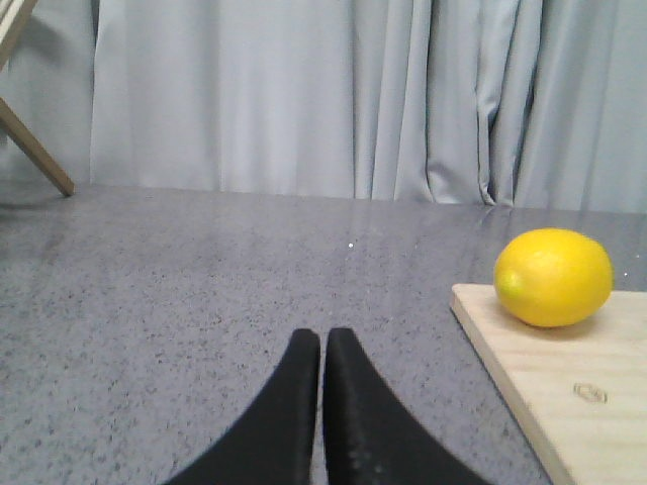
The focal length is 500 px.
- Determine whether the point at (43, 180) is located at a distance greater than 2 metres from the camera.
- No
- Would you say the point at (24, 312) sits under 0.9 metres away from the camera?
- Yes
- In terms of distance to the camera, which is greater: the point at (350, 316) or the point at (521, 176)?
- The point at (521, 176)
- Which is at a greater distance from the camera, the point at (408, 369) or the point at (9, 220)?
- The point at (9, 220)
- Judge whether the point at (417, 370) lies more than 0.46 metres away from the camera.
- No
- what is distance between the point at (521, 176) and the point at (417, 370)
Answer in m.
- 0.488 metres
